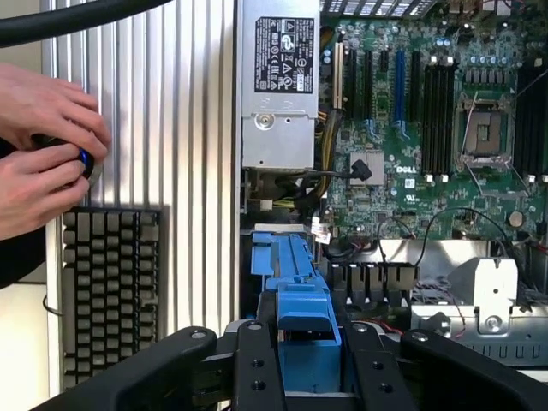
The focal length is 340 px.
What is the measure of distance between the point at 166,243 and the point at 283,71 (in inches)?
11.51

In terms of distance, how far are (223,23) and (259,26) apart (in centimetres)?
19.9

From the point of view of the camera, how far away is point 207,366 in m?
0.10

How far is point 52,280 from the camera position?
1.540ft

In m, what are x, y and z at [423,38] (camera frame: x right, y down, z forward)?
(0.196, -0.223, 0.436)

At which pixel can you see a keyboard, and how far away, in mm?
[110, 292], 441 mm

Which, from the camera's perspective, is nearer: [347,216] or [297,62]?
[297,62]

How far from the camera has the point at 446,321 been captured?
1.028ft

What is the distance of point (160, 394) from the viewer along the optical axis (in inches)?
3.43

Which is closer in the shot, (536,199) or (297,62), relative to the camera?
(297,62)

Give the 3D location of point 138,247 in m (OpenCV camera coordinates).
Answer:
(-0.177, 0.049, 0.439)

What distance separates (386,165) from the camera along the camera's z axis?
44.6cm

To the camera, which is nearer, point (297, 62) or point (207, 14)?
point (297, 62)

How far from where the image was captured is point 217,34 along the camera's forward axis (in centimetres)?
45.3

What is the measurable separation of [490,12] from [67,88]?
1.752ft

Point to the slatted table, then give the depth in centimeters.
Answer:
(170, 102), 45.9 centimeters

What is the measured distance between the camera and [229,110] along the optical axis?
1.505 feet

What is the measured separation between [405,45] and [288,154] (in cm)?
26.9

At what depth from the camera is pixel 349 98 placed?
436 millimetres
